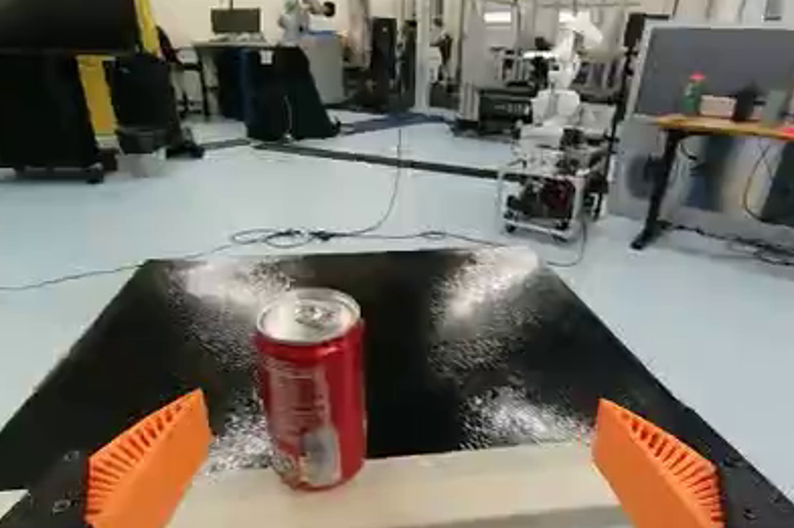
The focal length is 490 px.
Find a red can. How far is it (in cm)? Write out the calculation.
Position in the image: (312, 395)
Edge pixels: (259, 389), (362, 387)
Span in the image = sqrt((362 - 259)^2 + (389 - 387)^2) = 103 px
Real span ≈ 5.5 cm
Depth = focal length * real span / span in the image = 490 * 5.5 / 103 = 26.2 cm
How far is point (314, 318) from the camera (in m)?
0.259
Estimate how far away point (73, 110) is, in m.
3.616
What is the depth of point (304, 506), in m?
0.270
